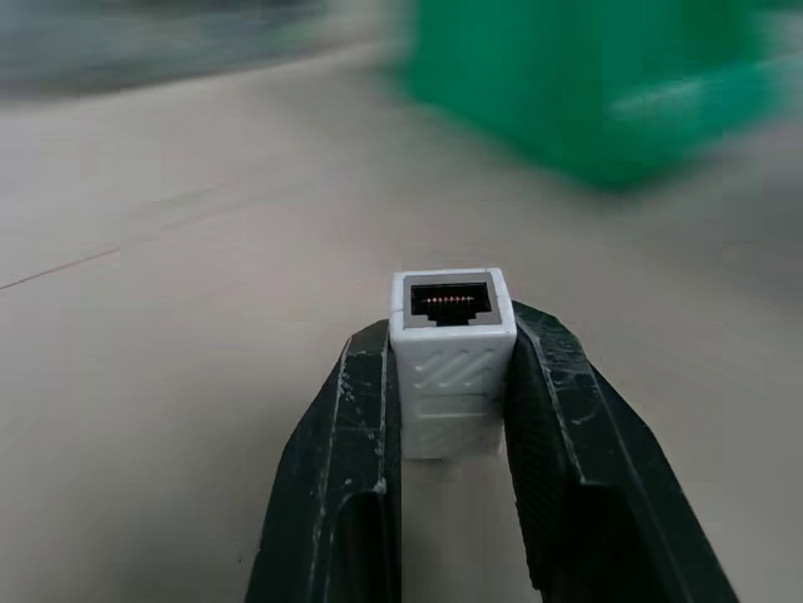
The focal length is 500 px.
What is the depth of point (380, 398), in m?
0.067
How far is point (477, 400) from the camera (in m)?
0.085
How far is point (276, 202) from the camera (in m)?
0.183
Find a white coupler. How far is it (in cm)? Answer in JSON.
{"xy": [449, 377], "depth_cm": 8.2}
